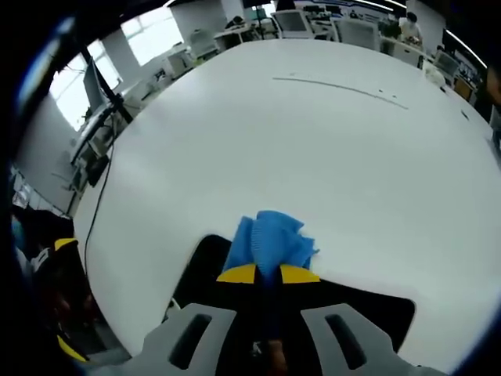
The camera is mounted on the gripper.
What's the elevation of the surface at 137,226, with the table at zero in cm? 0.0 centimeters.
